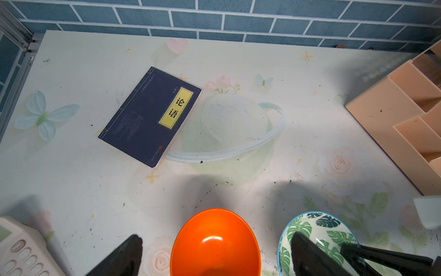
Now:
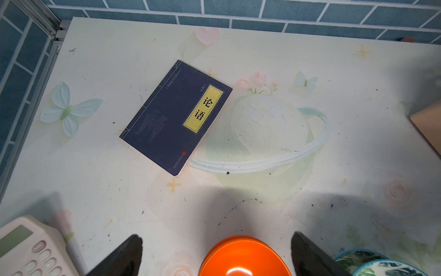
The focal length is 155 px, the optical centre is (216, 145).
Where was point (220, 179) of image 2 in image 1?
[195, 168]
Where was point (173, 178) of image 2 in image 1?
[152, 170]
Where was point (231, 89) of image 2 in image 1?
[200, 90]
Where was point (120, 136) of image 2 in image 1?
[99, 137]
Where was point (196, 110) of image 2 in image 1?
[170, 109]
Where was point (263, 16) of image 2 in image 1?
[225, 29]
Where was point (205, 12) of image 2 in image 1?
[174, 26]
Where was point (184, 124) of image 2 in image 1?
[159, 122]
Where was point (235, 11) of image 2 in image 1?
[200, 24]
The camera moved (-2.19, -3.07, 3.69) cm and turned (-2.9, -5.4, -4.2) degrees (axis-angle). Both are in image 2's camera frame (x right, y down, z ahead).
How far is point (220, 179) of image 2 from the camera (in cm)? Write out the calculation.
Match in image 1: (195, 168)
Lens distortion: small
With the camera's turn undone = (195, 168) rotated by (2.9, 5.4, 4.2) degrees = (208, 159)
Shift in y = 159 - 179 = -20 px
Pixels from centre = 159 - 145 = 14 px
Depth = (focal length * move down - pixels from centre * move ahead) / shift = (155 * (-3.07) - 14 * 3.69) / (-20) = (-475.85 - 51.66) / (-20) = -527.51 / (-20) = 26.4 cm
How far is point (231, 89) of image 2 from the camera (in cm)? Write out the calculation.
Match in image 1: (200, 90)
Lens distortion: small
With the camera's turn undone = (200, 90) rotated by (2.9, 5.4, 4.2) degrees = (219, 81)
Shift in x = 219 - 231 = -12 px
Pixels from centre = 219 - 216 = 3 px
Depth = (focal length * move right - pixels from centre * move ahead) / shift = (155 * (-2.19) - 3 * 3.69) / (-12) = (-339.45 - 11.07) / (-12) = -350.52 / (-12) = 29.2 cm
